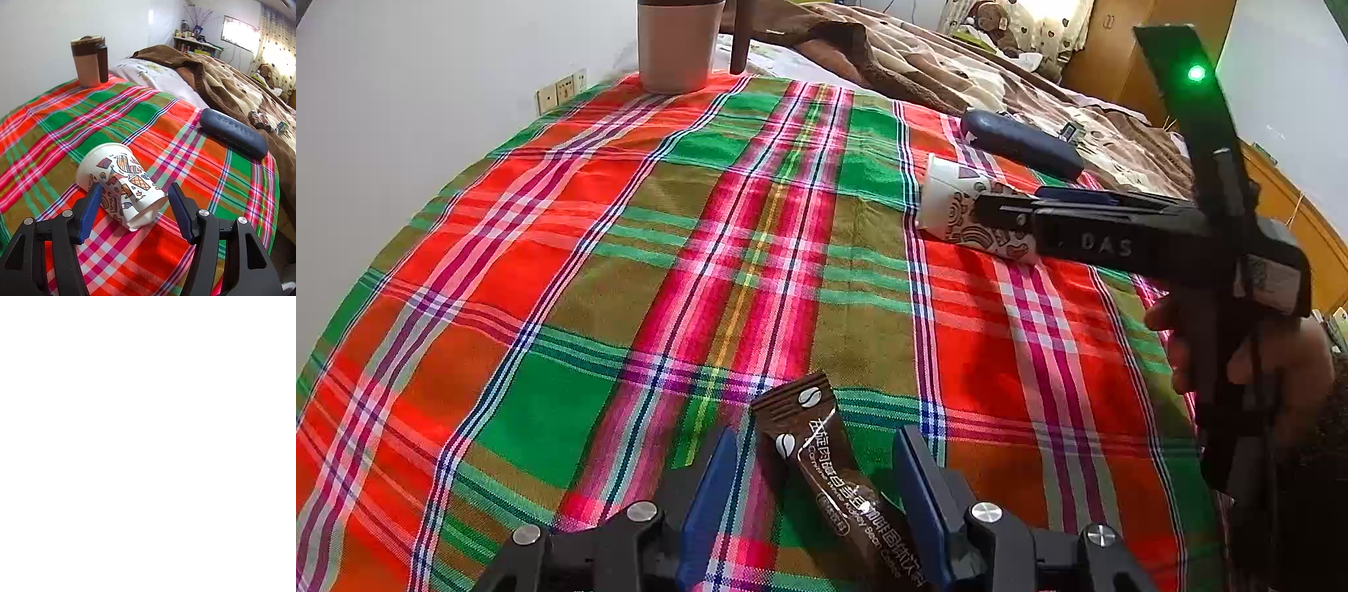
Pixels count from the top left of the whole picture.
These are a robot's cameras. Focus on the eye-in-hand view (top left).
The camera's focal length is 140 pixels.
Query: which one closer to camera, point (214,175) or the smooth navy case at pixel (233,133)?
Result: Point (214,175)
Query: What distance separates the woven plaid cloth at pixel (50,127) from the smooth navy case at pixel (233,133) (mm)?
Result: About 305 mm
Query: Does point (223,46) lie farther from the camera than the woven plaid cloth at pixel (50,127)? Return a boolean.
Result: True
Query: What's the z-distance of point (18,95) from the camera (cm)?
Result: About 64.8 cm
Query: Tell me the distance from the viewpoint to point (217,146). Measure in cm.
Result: About 20.5 cm
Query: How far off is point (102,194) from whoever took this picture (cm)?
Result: About 10.9 cm
